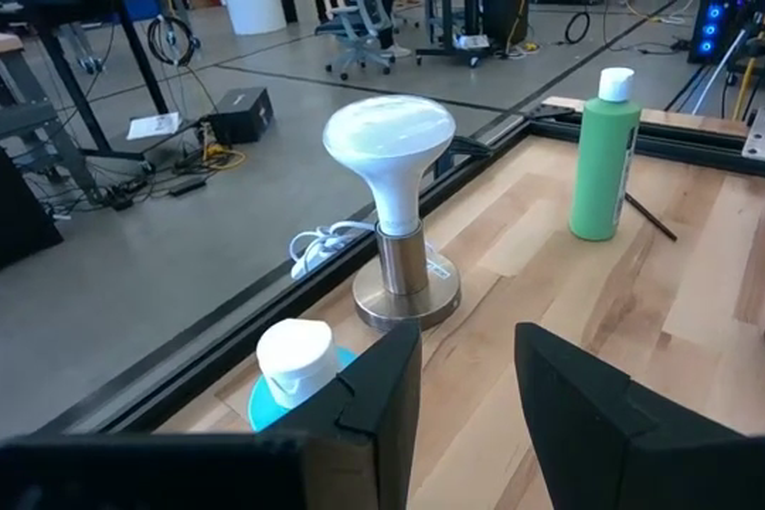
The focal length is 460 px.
Tool tip moves 410 millimeters along its heading. Still short of the teal bottle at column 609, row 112 afterwards? Answer: no
Would a move to the left bring the gripper in line with the teal bottle? Answer: no
